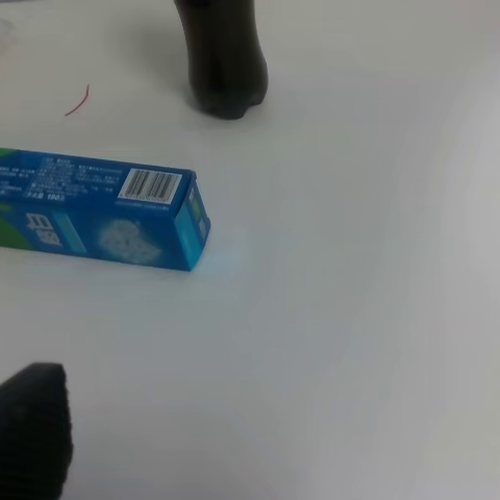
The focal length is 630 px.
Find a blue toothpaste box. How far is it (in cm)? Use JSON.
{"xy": [69, 208], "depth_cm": 39.6}
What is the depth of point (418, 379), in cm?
37.1
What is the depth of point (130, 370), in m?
0.385
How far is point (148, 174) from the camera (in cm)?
40.5
